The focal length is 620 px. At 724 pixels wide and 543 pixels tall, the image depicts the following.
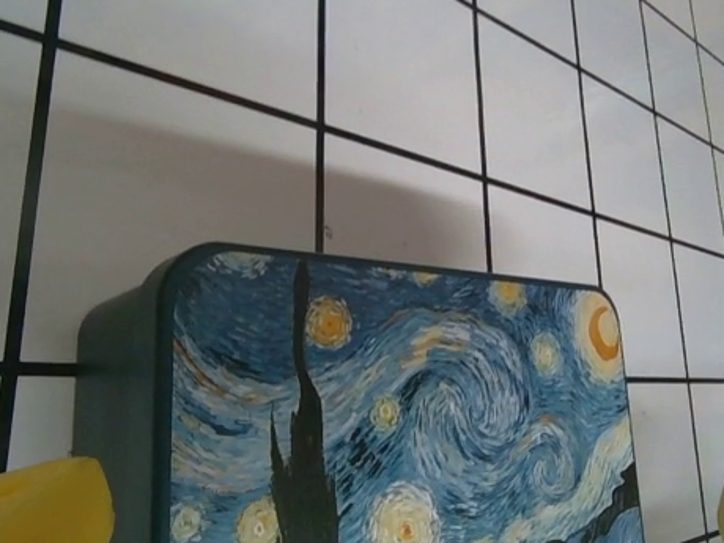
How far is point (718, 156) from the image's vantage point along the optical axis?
51.8 cm

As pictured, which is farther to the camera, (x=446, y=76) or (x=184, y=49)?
(x=446, y=76)

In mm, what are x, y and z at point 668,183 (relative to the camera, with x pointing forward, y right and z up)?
(447, 228, 66)

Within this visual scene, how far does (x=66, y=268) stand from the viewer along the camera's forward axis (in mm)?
189

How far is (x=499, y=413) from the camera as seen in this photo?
181 mm

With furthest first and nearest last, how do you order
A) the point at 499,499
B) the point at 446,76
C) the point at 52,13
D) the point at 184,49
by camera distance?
the point at 446,76, the point at 184,49, the point at 52,13, the point at 499,499

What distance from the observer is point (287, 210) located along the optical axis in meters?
0.24

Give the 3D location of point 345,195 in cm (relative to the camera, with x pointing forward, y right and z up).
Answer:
(25.7, -0.6, 3.1)

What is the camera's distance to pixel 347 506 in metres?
0.14

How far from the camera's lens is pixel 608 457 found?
21.1 centimetres

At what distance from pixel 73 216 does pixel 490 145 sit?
0.21 m

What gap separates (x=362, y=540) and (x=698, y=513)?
0.34 metres

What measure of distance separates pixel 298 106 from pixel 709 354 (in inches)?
14.13

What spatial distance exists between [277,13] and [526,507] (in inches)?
8.10

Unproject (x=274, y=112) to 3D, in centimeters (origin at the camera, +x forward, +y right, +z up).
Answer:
(24.3, -3.4, 6.2)

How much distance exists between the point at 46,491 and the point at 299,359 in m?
0.07

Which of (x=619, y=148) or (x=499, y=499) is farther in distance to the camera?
(x=619, y=148)

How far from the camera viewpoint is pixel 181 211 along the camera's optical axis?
21.3 cm

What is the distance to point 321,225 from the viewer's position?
24.7cm

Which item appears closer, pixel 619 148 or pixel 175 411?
pixel 175 411

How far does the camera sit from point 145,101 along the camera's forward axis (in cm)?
21.2

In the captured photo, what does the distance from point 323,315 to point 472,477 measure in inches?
2.54

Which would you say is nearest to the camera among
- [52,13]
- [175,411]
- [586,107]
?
[175,411]
